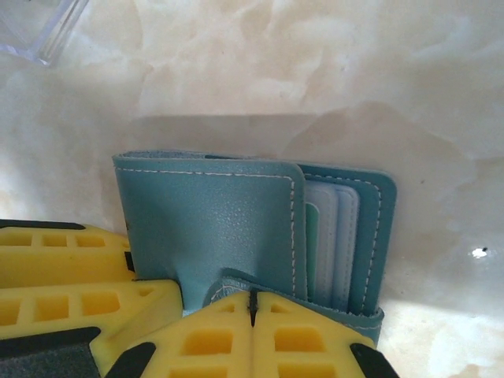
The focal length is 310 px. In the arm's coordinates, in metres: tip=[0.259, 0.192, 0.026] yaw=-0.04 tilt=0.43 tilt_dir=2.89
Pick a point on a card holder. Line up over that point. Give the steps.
Card holder: at (213, 220)
Going straight down, the gripper lands at: (275, 275)
Gap right in the image ≈ -0.015 m
Gap up in the image ≈ 0.024 m
Image right, in the arm's axes = (cos(yaw), sin(yaw)) = (cos(-0.04), sin(-0.04)) = (0.999, -0.040)
Image up, in the arm's axes = (-sin(yaw), cos(yaw)) = (0.040, 0.999)
Move = gap right × image right + gap up × image up = -0.015 × (0.999, -0.040) + 0.024 × (0.040, 0.999) = (-0.014, 0.025) m
Target = tip + move = (0.259, 0.192) + (-0.014, 0.025) = (0.245, 0.217) m
Length of the move = √((-0.014)² + 0.025²) = 0.029 m
Lined up already (within 0.02 m)? 0.029 ≥ 0.02, so no
